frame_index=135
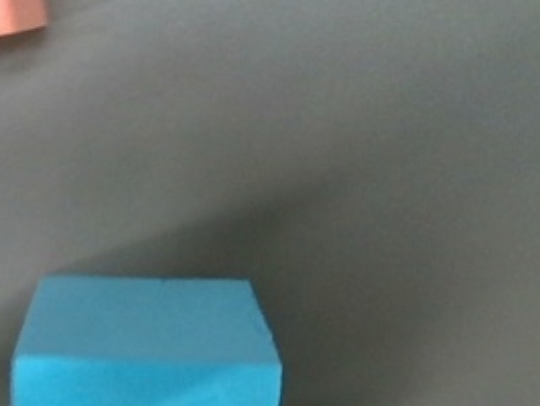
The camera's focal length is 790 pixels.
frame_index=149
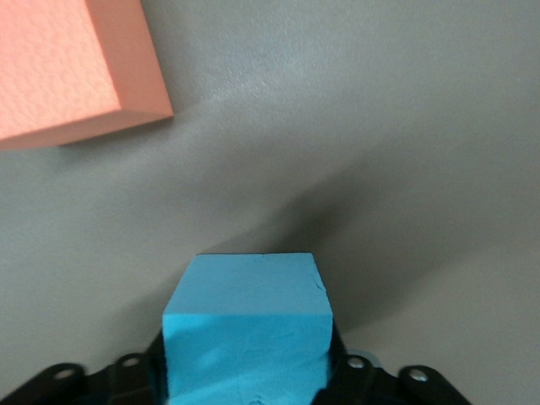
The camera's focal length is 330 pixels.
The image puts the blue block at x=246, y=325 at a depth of twelve centimetres.
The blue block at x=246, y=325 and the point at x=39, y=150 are thirteen centimetres apart.
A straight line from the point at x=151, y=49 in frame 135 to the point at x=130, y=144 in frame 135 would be three centimetres long.
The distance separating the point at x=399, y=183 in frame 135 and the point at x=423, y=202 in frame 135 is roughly one centimetre.
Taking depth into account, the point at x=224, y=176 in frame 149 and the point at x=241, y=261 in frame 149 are four centimetres apart.
